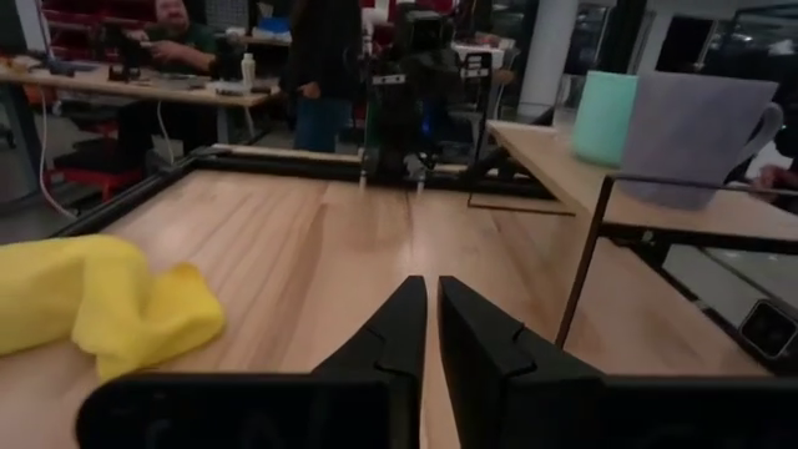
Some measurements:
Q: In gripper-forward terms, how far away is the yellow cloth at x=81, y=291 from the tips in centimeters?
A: Approximately 18.9cm.
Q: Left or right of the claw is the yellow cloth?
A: Left.
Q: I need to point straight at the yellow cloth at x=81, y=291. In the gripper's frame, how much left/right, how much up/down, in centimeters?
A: 27.0cm left and 10.2cm down.
